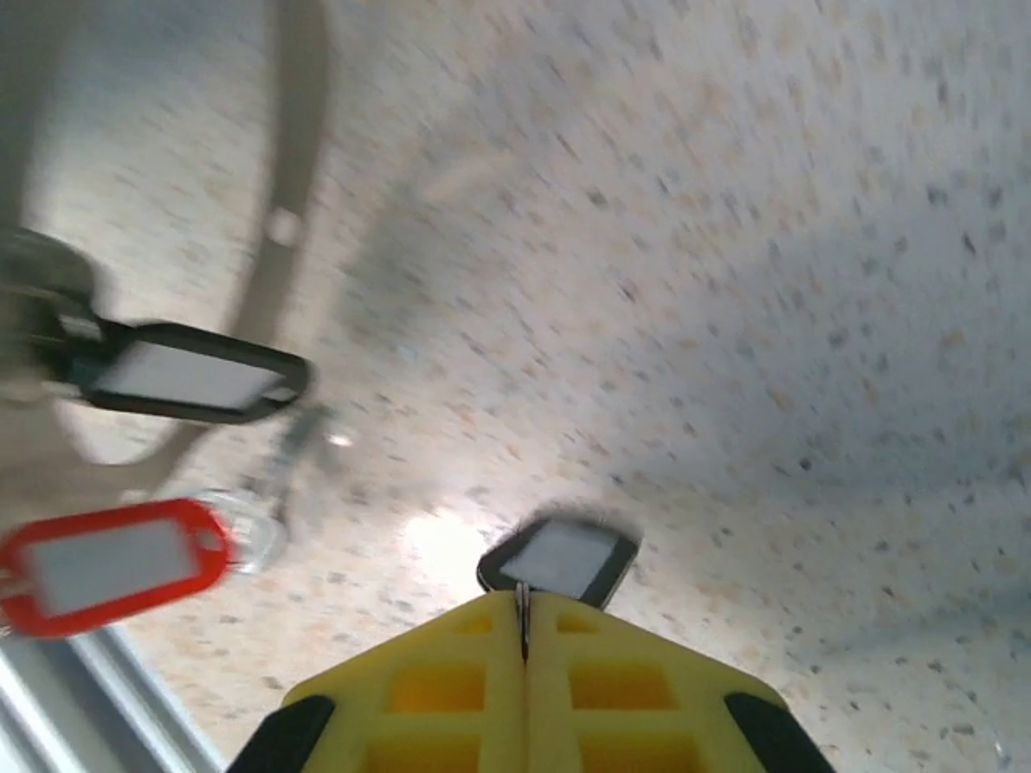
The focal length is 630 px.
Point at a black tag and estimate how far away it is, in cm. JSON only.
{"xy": [559, 556], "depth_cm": 13.9}
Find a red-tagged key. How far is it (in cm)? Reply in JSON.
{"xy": [110, 564], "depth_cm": 12.2}
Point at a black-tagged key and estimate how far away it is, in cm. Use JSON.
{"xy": [194, 374], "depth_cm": 12.4}
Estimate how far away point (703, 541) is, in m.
0.141
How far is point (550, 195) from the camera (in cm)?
15.4
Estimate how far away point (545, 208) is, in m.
0.155
